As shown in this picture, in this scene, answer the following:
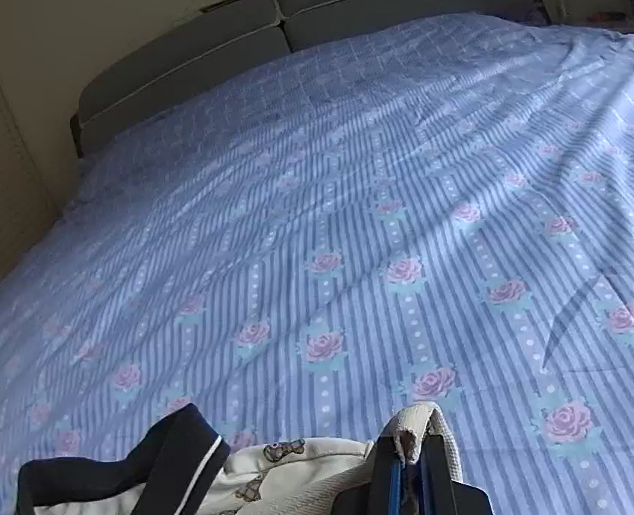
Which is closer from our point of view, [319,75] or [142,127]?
[319,75]

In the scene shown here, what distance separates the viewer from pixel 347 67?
1.121 m

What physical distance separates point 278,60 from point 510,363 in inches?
56.17

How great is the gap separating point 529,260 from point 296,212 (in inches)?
9.31

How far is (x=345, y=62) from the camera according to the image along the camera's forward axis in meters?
1.157

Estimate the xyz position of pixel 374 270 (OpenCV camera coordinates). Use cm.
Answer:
(3.5, 0.8, 28.4)

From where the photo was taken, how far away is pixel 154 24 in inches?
68.60

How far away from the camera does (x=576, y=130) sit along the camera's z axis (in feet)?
1.262

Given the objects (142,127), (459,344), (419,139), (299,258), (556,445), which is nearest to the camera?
(556,445)

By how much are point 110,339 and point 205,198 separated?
26.0 cm

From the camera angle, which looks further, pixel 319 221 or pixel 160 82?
pixel 160 82

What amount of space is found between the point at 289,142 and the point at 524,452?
22.29 inches

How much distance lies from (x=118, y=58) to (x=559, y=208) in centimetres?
205.8

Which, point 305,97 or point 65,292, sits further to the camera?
point 305,97

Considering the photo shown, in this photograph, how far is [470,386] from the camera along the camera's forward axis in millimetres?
194

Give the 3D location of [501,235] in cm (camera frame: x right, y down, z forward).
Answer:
(11.7, -1.6, 27.9)

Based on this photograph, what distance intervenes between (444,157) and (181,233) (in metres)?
0.294

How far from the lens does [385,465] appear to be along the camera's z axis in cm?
9.4

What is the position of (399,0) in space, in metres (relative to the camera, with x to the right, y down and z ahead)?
(0.241, -0.919, 1.432)

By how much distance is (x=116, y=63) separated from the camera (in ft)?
5.461

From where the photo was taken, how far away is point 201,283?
0.376m

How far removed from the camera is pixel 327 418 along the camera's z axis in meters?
0.210

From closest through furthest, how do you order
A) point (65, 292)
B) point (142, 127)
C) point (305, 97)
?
point (65, 292) < point (305, 97) < point (142, 127)
